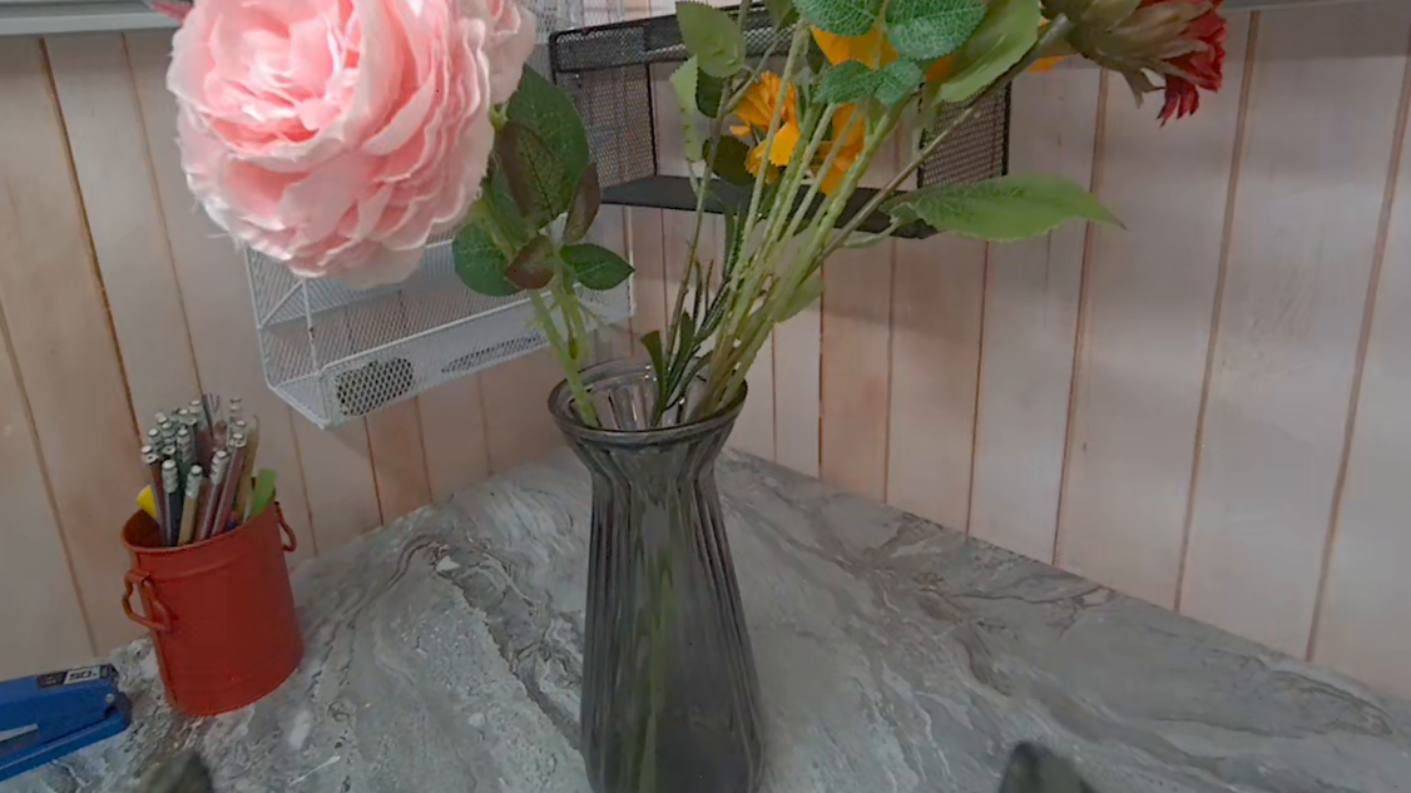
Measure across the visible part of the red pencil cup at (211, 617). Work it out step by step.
Actual size ≈ 11.5 cm
Edges: (206, 539), (218, 713)
Apparent size = √((218 - 206)² + (713 - 539)²) = 174 px
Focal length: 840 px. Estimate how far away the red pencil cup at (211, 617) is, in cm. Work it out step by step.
Depth = focal length × actual size / apparent size = 840 × 11.5 / 174 = 55.5 cm
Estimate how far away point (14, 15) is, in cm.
55.8
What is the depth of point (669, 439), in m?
0.373
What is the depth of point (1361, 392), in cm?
47.3
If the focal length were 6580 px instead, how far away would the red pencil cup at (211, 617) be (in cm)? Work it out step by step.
Depth = focal length × actual size / apparent size = 6580 × 11.5 / 174 = 434.9 cm
